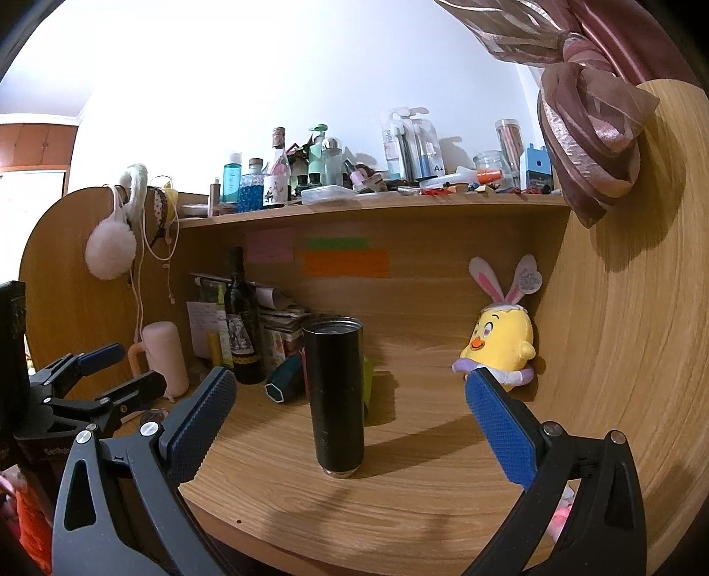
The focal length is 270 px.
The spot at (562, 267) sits 13.3 inches from the camera.
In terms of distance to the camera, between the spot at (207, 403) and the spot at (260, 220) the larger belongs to the spot at (260, 220).
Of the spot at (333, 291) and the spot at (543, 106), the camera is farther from the spot at (333, 291).
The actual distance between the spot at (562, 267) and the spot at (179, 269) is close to 31.0 inches.
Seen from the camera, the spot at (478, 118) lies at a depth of 19.4 inches.
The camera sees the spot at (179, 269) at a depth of 22.4 inches.
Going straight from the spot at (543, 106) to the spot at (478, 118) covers 17.3 inches.
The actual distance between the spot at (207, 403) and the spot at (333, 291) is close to 23.0 inches.
